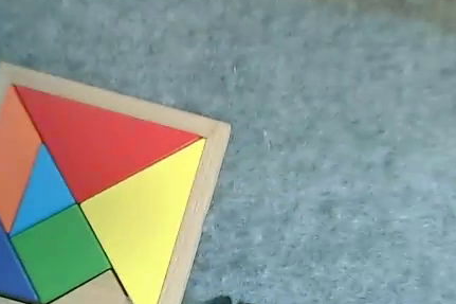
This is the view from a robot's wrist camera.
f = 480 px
I need the actual distance from the tan triangle located at (99, 301) to the red triangle located at (97, 145), not the on-screen one. Answer in m. Answer: 0.076
Camera distance of the yellow triangle located at (134, 217)? Answer in m. Answer: 0.231
What's the range from the camera to the green square located at (59, 251)? Answer in m. Answer: 0.227
How wide is the green square located at (59, 251), so I know how far to open the claw? Answer in m. Answer: 0.035
